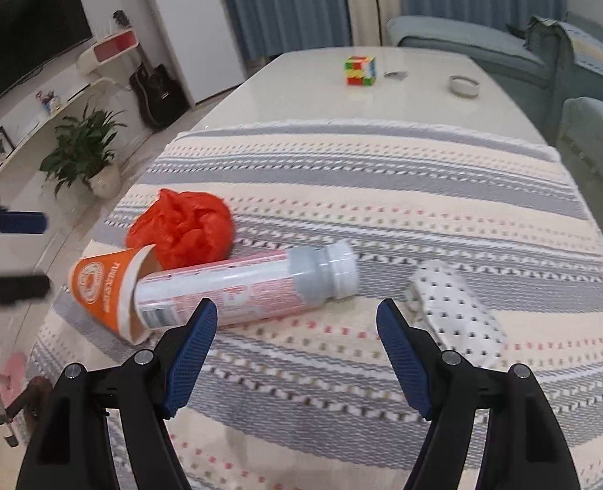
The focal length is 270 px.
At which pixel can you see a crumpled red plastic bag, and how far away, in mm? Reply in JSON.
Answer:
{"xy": [187, 229], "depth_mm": 218}

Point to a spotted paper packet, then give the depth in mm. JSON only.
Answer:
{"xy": [456, 312], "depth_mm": 149}

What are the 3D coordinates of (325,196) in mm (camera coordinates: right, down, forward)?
(25, -51, 277)

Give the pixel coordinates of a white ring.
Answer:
(464, 86)

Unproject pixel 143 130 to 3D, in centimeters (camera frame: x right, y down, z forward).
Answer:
(-111.3, -79.6, 152.6)

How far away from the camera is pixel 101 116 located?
0.949 metres

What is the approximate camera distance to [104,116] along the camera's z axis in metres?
0.980

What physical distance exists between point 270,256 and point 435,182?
20.1 centimetres

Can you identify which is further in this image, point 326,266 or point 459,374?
point 326,266

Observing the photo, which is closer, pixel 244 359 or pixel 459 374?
pixel 459 374

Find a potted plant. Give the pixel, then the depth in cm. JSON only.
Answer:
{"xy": [83, 151], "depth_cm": 87.7}

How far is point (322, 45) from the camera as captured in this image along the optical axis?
1.624 m

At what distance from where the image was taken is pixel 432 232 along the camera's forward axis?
0.733 ft

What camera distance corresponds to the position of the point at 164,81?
1.468 meters

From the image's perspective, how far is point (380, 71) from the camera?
0.529 m

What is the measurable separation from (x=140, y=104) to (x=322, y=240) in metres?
1.894

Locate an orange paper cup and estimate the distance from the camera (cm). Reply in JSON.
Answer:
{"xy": [104, 290], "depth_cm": 18.6}

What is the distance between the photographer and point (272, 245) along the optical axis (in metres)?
0.249

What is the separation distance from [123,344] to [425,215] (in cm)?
32.0

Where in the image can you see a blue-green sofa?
[582,86]

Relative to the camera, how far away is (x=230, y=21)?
134.4 centimetres

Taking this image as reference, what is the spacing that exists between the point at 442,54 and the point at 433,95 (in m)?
0.460

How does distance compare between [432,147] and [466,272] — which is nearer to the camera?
[466,272]
